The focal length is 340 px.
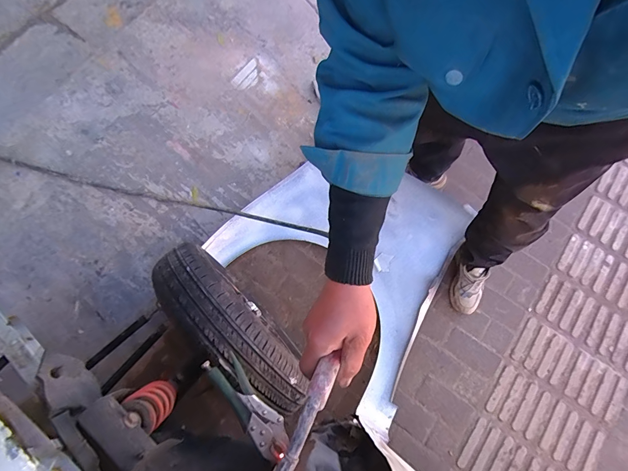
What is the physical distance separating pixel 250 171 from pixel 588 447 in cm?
151.4

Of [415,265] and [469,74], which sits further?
[415,265]

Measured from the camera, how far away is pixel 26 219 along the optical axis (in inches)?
44.60

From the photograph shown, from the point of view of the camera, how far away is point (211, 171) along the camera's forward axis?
1298 millimetres

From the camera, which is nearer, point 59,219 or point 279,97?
point 59,219

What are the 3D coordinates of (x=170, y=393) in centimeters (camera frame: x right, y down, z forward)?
(-30.4, 33.4, 71.9)

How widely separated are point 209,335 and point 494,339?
101.7 cm

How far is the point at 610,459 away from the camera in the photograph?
1.115 m

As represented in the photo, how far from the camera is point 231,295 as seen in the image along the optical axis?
727 millimetres

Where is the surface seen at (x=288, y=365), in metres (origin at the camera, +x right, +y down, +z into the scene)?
(-0.056, 0.282, 0.736)

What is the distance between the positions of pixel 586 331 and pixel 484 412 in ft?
1.625

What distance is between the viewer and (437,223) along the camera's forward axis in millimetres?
1272

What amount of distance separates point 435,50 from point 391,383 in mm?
1039

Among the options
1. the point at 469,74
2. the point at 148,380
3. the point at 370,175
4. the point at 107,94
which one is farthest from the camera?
the point at 107,94

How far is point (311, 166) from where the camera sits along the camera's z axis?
4.154 feet

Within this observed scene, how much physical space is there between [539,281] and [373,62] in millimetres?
1284

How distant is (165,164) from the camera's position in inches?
49.59

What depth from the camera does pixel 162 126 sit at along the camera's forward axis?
127.0 centimetres

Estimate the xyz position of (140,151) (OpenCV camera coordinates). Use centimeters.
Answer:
(-63.5, -31.0, 124.5)

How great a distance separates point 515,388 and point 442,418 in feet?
0.917

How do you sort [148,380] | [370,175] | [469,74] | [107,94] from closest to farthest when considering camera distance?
[469,74]
[370,175]
[148,380]
[107,94]

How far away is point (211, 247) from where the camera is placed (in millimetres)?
1196

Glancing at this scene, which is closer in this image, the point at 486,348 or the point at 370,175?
the point at 370,175
